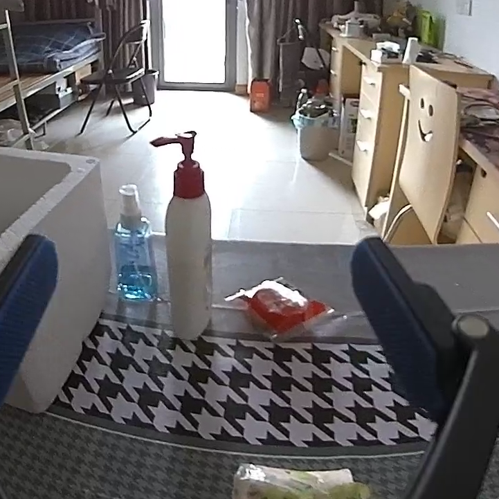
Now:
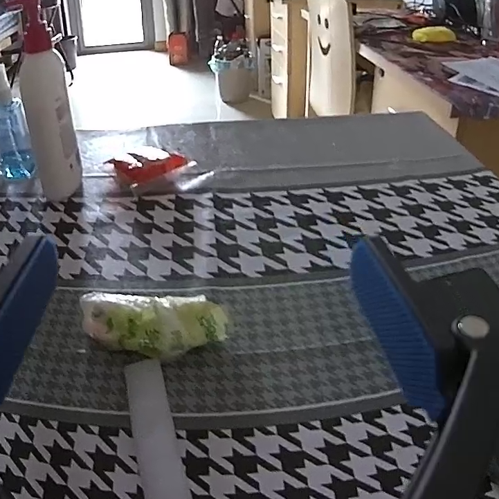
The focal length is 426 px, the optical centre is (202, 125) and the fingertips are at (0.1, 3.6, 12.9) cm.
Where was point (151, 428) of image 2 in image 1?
out of view
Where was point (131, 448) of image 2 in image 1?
out of view
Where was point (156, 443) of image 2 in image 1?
out of view
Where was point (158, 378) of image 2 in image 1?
out of view
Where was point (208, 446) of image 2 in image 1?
out of view
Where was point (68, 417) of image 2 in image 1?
out of view
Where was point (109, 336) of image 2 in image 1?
out of view
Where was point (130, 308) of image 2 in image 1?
[287, 490]
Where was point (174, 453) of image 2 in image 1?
out of view
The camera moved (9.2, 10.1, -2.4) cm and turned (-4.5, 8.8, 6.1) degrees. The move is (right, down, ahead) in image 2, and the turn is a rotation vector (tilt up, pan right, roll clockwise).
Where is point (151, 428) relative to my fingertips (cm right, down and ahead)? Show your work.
Match in image 1: out of view, so can't triangulate
Depth by eye ≈ 18.0 cm
Right of the camera ≈ -2.7 cm
Down from the camera ≈ 15.9 cm
From the fingertips = (right, down, depth) − fingertips = (-2.7, 15.9, 18.0) − (0.1, 3.6, 12.9) = (-2.8, 12.3, 5.1) cm
Would the fingertips close on that exact spot? no
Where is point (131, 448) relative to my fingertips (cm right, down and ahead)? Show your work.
Match in image 1: out of view, so can't triangulate
Depth by eye ≈ 17.5 cm
Right of the camera ≈ -3.8 cm
Down from the camera ≈ 17.2 cm
From the fingertips = (right, down, depth) − fingertips = (-3.8, 17.2, 17.5) − (0.1, 3.6, 12.9) = (-3.9, 13.6, 4.6) cm
Would the fingertips close on that exact spot? no
